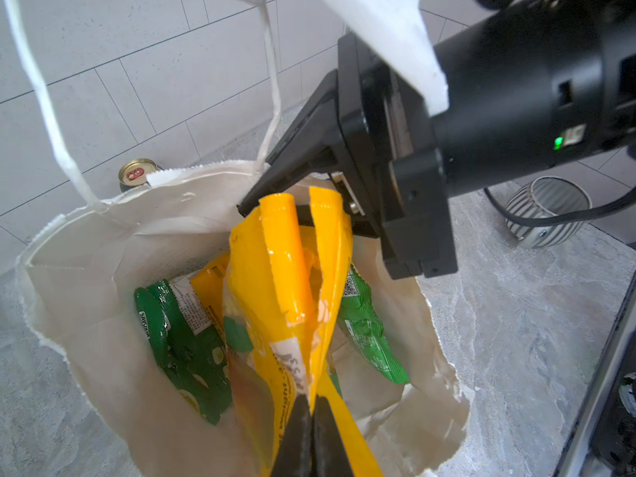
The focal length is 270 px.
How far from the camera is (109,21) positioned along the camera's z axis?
1.276 feet

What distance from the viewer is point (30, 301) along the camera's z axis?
0.135 m

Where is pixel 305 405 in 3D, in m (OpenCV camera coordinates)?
(-0.004, 0.049, 0.082)

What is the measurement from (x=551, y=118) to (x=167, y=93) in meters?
0.570

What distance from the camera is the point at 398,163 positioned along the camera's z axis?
0.090 m

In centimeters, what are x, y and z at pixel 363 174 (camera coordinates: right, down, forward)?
(1.9, -2.6, 12.2)

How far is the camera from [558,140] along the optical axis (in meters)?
0.098

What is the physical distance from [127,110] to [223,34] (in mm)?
216

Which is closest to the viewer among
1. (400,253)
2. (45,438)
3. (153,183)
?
(400,253)

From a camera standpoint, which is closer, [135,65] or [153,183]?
[153,183]

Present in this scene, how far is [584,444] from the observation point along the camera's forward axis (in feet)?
1.076

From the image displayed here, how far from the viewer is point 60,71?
37.5cm

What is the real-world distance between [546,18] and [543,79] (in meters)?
0.019

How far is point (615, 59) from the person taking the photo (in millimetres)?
87

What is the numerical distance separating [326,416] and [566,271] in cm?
55.2

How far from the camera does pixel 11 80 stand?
345mm

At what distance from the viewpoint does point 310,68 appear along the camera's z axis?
28.04 inches

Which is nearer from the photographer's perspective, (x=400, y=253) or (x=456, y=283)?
(x=400, y=253)

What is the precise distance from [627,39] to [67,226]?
0.234 meters

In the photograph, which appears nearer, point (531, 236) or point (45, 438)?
point (45, 438)

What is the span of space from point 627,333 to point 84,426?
0.734 meters

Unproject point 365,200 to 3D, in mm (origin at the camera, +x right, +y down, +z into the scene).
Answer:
(22, -17, 132)

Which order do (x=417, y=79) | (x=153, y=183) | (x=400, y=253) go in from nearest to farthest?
(x=417, y=79), (x=400, y=253), (x=153, y=183)
